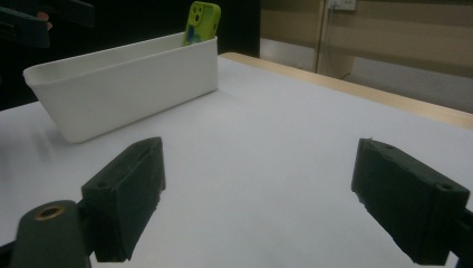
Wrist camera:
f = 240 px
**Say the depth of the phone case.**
The z-distance from the camera to the phone case is 41.9 cm.

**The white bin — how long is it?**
The estimate for the length of the white bin is 25.7 cm.

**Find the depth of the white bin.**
The range from the camera to the white bin is 32.3 cm.

